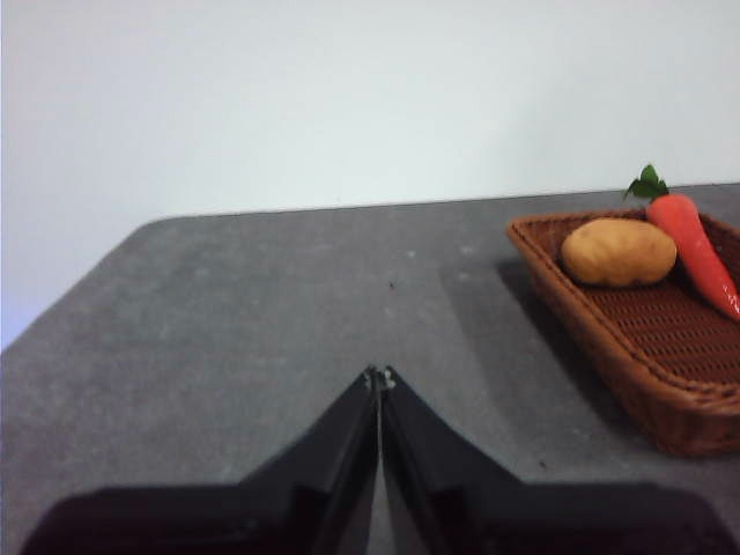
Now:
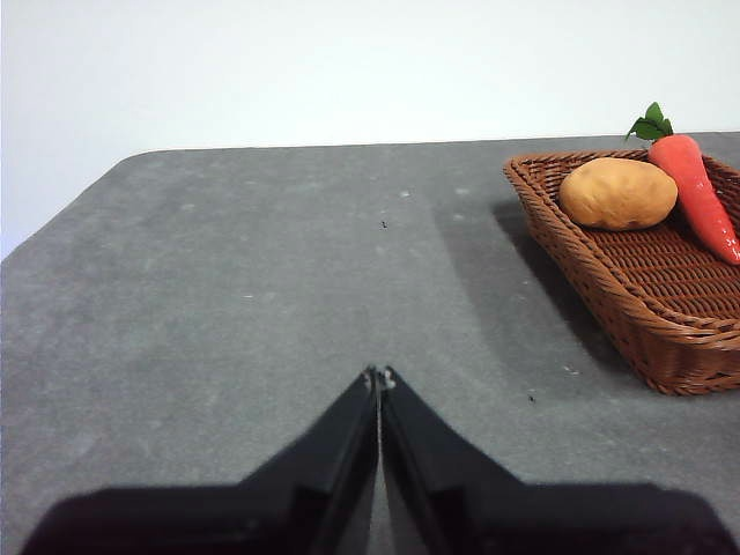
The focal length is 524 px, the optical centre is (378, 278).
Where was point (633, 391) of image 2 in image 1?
[643, 454]
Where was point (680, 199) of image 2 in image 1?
[679, 257]
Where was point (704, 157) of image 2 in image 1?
[701, 215]
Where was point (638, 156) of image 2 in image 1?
[637, 215]
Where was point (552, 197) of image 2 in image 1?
[554, 257]
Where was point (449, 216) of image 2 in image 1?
[455, 276]
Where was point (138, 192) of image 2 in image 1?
[154, 259]
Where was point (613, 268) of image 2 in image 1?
[615, 332]
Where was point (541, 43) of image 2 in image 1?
[538, 107]
